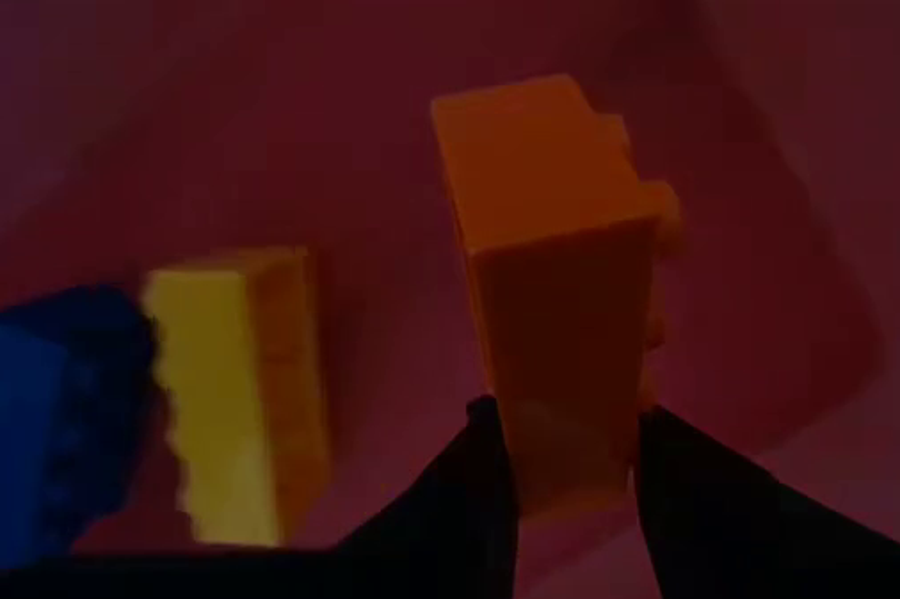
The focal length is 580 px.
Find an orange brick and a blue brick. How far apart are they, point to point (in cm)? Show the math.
Orange brick: at (550, 287), depth ≈ 6.1 cm
Blue brick: at (52, 418), depth ≈ 12.3 cm
Offset in the image plane ≈ 10.8 cm
Depth offset = 12.3 - 6.1 = 6.2 cm
Distance = √(offset in the image plane² + depth offset²) = √(10.8² + 6.2²) = 12.5 cm
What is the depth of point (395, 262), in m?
0.148
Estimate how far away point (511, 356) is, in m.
0.069
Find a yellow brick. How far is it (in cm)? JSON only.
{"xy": [241, 391], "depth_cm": 12.2}
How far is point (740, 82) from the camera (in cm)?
13.2
